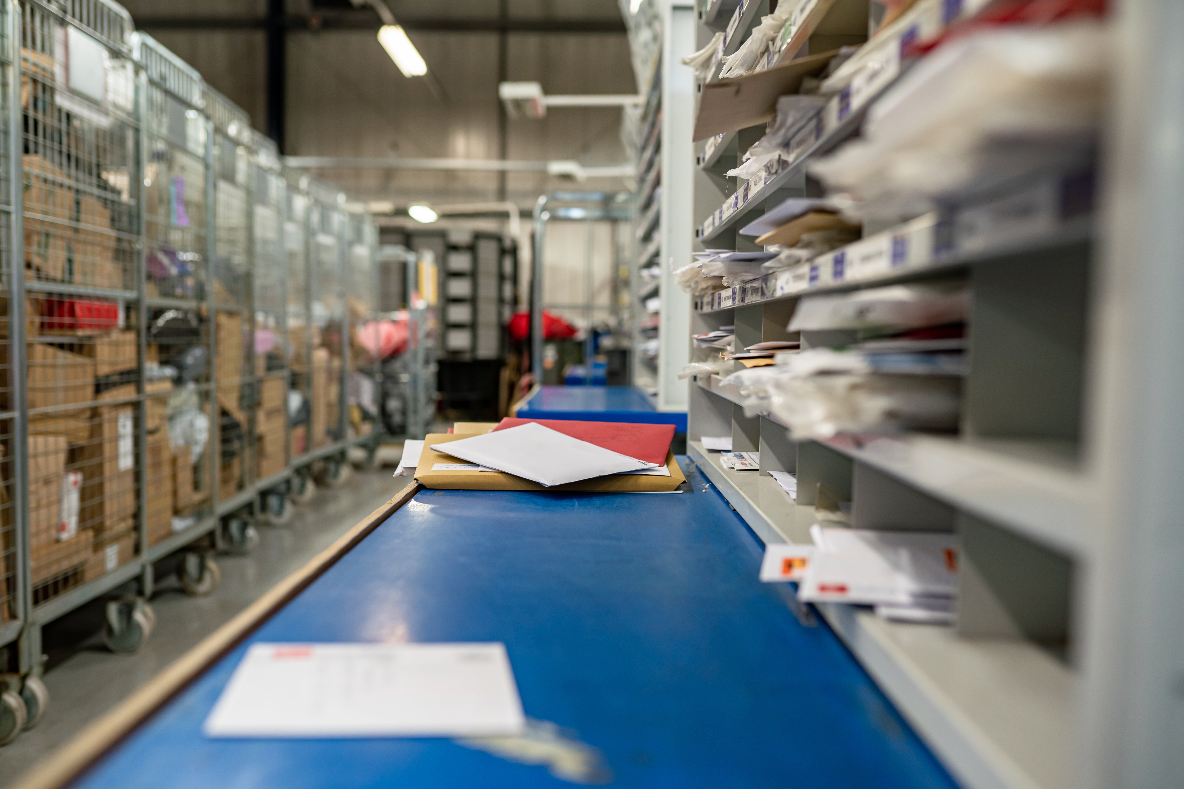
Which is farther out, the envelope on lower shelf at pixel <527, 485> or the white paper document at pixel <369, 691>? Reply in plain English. Depth comparison of the envelope on lower shelf at pixel <527, 485> and the white paper document at pixel <369, 691>: the farther is the envelope on lower shelf.
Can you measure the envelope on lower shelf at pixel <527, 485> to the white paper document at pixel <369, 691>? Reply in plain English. The direct distance between the envelope on lower shelf at pixel <527, 485> and the white paper document at pixel <369, 691> works out to 54.0 centimetres.
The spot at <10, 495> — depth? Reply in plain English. The distance between the camera and the spot at <10, 495> comes out to 146.7 centimetres.
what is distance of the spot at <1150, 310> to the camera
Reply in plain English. The spot at <1150, 310> has a depth from the camera of 40.2 centimetres.
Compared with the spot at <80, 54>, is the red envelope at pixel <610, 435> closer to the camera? yes
